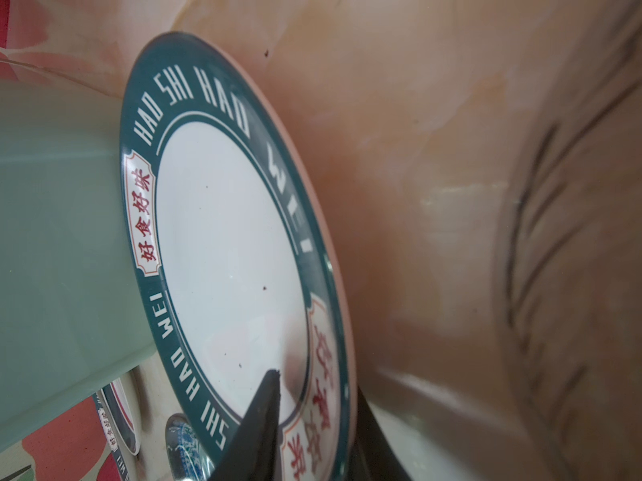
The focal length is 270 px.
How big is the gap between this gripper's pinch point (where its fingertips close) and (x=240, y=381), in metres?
0.057

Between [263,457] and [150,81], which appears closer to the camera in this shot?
[263,457]

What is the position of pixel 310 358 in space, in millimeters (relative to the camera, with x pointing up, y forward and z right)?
(-36, 89, -3)

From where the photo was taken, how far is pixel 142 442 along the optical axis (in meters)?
0.380

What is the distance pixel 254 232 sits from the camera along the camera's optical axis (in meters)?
0.098

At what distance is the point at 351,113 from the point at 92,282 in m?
0.190

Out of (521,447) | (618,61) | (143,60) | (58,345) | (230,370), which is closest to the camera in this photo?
(618,61)

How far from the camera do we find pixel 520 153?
5.6 cm

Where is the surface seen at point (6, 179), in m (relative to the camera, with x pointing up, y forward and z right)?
(0.027, 0.118, -0.149)

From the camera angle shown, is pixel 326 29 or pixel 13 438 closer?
pixel 326 29

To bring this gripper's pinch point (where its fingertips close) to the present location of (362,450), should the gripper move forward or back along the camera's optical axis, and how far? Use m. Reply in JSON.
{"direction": "back", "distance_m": 0.033}

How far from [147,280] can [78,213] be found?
0.174ft

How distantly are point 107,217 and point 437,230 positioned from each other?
0.187 m

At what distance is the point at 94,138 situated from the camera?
14.1 cm

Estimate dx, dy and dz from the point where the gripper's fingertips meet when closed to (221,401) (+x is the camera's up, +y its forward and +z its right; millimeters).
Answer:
(-36, 53, -49)

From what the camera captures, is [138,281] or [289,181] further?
[138,281]

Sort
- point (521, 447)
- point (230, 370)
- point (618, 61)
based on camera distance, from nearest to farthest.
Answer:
point (618, 61)
point (521, 447)
point (230, 370)

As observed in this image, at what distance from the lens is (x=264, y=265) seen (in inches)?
3.95

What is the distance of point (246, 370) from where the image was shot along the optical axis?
0.424 feet

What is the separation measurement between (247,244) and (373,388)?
0.215ft

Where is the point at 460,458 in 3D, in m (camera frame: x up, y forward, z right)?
(-0.058, 0.082, 0.040)

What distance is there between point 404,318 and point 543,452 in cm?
4.0

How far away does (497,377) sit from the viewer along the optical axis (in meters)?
0.070

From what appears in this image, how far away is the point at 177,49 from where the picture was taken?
0.263 ft

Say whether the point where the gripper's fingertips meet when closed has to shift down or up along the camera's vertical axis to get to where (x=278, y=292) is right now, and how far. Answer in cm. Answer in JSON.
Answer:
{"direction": "up", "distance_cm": 2.9}

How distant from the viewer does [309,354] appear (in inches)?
3.53

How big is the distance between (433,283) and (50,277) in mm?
198
